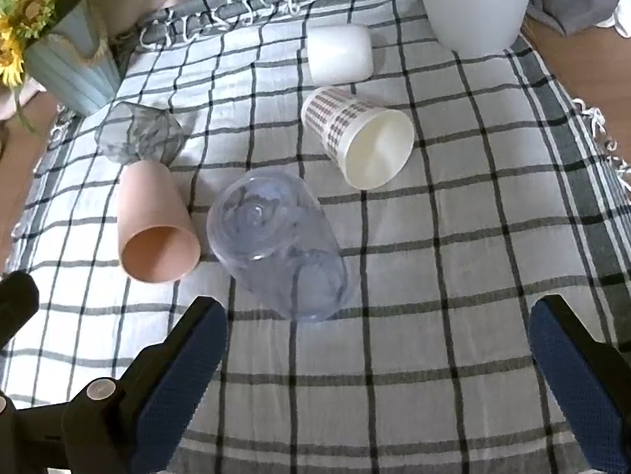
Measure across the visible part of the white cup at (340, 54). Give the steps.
True size: about 6.7 cm
Edges: (308, 58), (372, 52)
Size in pixels = sqrt((372 - 308)^2 + (58 - 52)^2) = 64 px
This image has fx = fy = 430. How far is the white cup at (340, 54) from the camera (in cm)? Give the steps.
Depth = focal length * true size / size in pixels = 430 * 6.7 / 64 = 45.0 cm
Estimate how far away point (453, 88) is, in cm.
44.0
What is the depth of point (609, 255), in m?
0.305
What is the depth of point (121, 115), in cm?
43.0
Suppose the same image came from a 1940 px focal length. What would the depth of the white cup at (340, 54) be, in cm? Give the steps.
Depth = focal length * true size / size in pixels = 1940 * 6.7 / 64 = 203.1 cm
